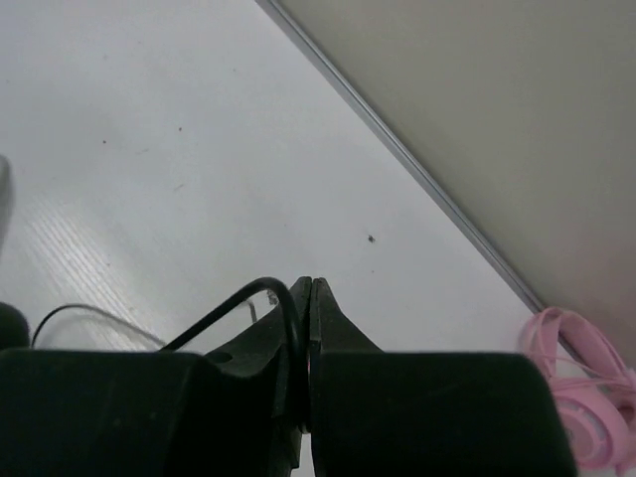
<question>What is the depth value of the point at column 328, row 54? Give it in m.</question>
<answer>0.695 m</answer>
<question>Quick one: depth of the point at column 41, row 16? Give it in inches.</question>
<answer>19.9 in</answer>
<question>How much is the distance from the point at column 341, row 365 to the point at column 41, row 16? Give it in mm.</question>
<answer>673 mm</answer>
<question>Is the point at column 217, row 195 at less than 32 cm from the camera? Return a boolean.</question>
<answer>false</answer>
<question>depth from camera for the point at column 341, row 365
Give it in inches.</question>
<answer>1.3 in</answer>
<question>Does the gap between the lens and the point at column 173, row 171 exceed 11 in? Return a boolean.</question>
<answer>true</answer>
